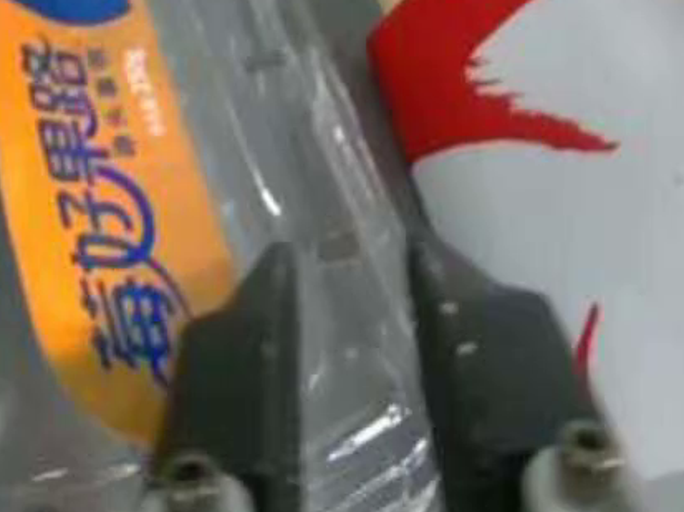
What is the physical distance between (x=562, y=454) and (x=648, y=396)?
22.0cm

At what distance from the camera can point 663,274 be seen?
0.297 m

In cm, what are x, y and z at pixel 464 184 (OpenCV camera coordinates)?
(5.4, -2.4, 36.3)

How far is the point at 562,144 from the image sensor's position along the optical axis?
1.083 feet

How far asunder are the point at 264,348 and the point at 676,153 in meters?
0.232

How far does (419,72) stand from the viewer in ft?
1.287

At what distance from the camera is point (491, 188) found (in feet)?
1.153

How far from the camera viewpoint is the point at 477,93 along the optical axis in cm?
36.5

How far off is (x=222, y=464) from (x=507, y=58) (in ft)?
0.942

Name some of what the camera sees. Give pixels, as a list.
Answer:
- lid (40, 48)

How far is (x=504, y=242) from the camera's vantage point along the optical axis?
0.344 meters

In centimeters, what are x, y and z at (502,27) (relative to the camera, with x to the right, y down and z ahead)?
(7.1, -7.6, 36.2)

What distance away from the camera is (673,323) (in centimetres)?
29.2

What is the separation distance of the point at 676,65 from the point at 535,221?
0.068 metres

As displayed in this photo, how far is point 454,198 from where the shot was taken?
0.367 metres
